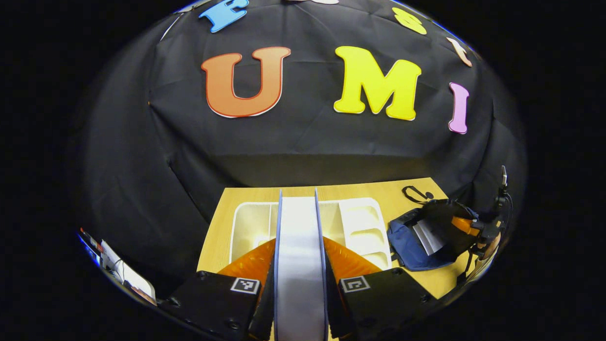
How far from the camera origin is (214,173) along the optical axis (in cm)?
60.7

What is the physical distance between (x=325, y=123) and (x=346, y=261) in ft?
1.63

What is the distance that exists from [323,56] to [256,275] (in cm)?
57.9

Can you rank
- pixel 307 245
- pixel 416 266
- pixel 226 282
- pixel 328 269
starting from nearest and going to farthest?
1. pixel 226 282
2. pixel 328 269
3. pixel 307 245
4. pixel 416 266

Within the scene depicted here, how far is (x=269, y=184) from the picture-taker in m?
0.65

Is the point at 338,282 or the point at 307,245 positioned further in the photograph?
the point at 307,245

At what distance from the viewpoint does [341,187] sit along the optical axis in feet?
2.20

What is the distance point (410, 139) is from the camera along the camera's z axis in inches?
22.40

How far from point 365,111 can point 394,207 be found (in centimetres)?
45.9

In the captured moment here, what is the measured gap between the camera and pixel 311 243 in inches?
4.56

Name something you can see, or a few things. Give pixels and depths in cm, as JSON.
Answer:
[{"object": "wooden tabletop", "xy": [218, 230], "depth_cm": 47.9}, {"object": "white bookshelf", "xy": [360, 227], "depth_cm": 33.1}, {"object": "blue schoolbag", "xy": [410, 245], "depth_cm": 37.3}, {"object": "book", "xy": [299, 250], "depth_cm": 11.0}]

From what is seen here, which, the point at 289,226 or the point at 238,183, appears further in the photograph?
the point at 238,183

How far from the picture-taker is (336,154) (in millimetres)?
589

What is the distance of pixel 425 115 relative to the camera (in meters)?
0.49

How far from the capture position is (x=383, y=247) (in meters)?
0.28

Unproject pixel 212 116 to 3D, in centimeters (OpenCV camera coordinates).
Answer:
(-31.3, -21.5, 44.5)

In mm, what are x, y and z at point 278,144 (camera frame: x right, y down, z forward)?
(-86, -106, 540)

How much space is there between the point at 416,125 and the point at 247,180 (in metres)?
0.79
